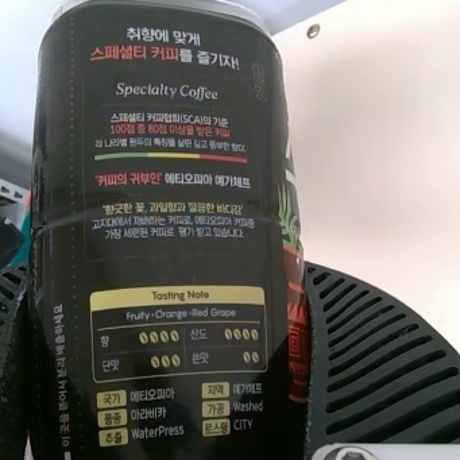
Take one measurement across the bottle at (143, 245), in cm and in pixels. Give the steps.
True size: about 5.2 cm
Opposite edges: (33, 248), (300, 243)
Size in pixels = sqrt((300 - 33)^2 + (248 - 243)^2) = 267 px
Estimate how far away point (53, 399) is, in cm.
9.3
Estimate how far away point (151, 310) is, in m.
0.092
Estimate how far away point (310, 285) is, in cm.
10.9
